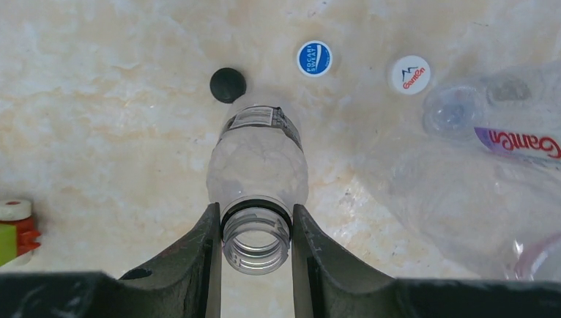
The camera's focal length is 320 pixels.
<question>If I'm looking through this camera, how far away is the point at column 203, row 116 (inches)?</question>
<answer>Around 11 in</answer>
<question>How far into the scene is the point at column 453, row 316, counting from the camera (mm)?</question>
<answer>Around 32 mm</answer>
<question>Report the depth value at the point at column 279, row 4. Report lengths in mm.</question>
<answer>Around 265 mm</answer>
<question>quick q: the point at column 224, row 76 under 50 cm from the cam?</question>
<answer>Yes</answer>
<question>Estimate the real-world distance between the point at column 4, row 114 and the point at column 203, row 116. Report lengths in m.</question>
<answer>Around 0.19 m</answer>
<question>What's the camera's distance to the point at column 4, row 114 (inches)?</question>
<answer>Around 11 in</answer>
